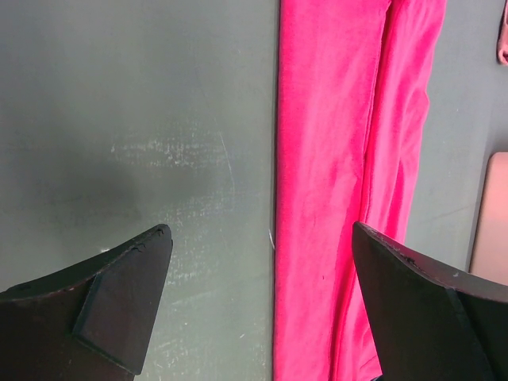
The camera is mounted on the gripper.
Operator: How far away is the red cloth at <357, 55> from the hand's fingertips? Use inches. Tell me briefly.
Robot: Estimated at 6.7 inches.
